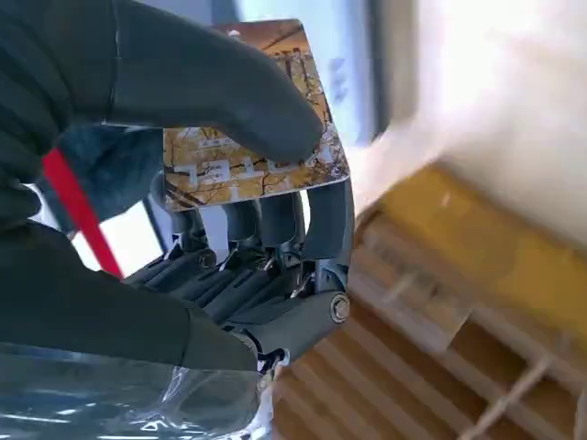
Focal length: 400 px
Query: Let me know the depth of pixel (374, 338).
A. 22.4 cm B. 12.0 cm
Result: A
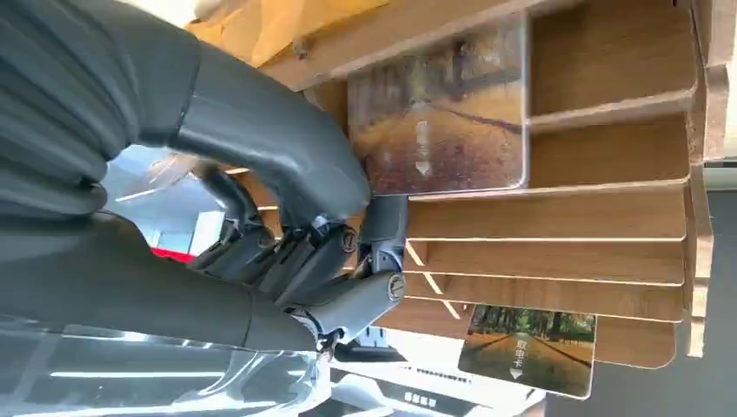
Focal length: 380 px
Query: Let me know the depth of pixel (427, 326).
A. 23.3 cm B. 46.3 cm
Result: A
